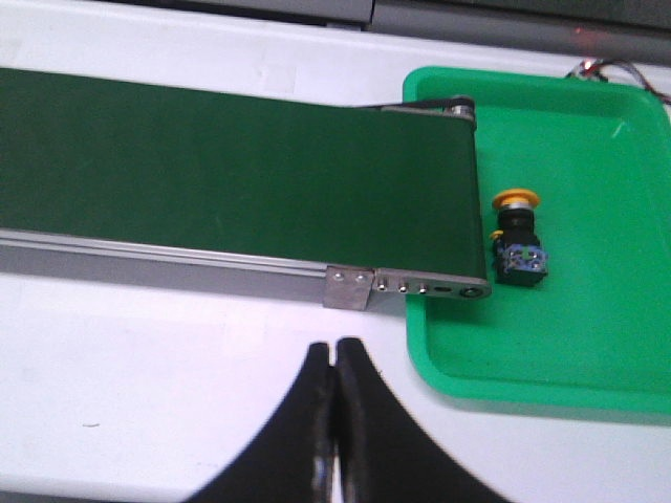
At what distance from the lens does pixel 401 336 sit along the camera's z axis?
0.394 metres

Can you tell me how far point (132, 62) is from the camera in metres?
0.516

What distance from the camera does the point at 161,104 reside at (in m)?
0.405

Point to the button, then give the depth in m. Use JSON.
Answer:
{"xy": [516, 237], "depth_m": 0.411}

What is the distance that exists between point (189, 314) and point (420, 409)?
7.21 inches

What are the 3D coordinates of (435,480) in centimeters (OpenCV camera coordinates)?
(1.3, 3.0, 6.4)

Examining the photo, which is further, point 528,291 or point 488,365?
point 528,291

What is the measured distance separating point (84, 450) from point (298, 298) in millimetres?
174

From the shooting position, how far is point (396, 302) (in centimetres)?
40.9

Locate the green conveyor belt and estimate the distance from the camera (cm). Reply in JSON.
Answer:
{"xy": [232, 173], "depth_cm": 37.8}

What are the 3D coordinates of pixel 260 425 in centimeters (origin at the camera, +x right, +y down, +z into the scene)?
(-4.9, 12.7, 35.3)

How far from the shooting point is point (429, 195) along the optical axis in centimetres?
38.2

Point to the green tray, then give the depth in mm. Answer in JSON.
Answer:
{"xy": [587, 347], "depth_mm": 400}

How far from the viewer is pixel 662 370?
396 mm

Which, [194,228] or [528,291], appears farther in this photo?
[528,291]

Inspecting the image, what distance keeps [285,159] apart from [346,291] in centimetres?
10.9

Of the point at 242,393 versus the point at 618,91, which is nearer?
the point at 242,393

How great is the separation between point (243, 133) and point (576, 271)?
0.970 ft

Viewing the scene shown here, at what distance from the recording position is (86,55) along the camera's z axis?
0.516m

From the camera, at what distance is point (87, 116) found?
0.392m
